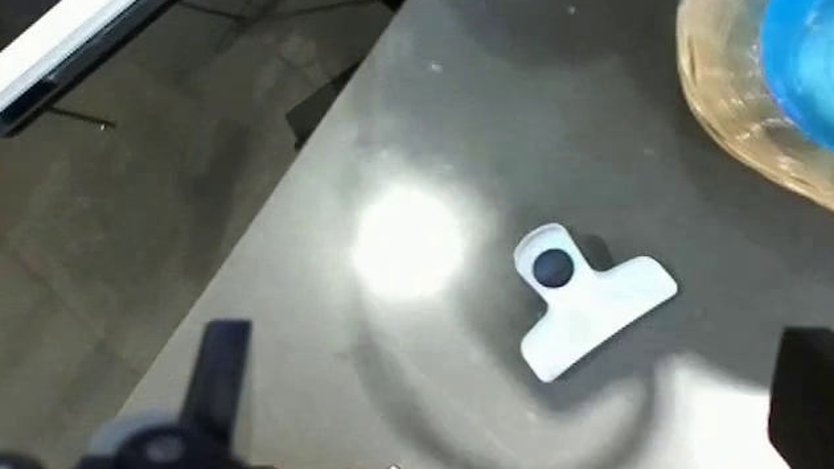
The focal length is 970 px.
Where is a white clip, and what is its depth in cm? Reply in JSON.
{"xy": [588, 303], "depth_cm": 51.9}
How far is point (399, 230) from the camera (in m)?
0.591
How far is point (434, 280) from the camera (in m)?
0.581
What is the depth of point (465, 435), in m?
0.570
